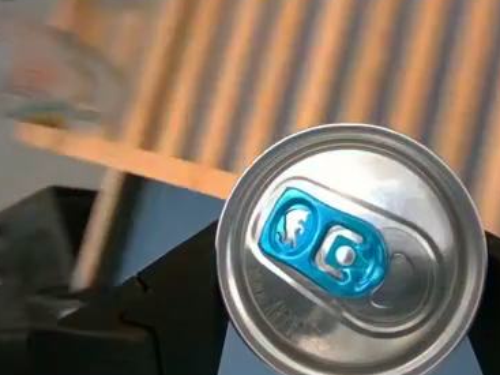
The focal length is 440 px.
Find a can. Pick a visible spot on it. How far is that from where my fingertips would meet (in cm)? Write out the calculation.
Where the fingertips would meet: at (342, 242), depth ≈ 11.0 cm
Can: at (353, 250), depth ≈ 8.7 cm
Forward = object depth - fingertip depth = 8.7 - 11.0 = -2.3 cm
Right of the fingertips ≈ 0.0 cm
Down from the fingertips ≈ -0.2 cm
Straight-line distance = √(forward² + right² + down²) = √((-2.3)² + 0.0² + (-0.2)²) = 2.3 cm
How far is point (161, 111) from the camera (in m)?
0.298
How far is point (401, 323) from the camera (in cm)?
8.6
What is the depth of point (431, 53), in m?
0.266
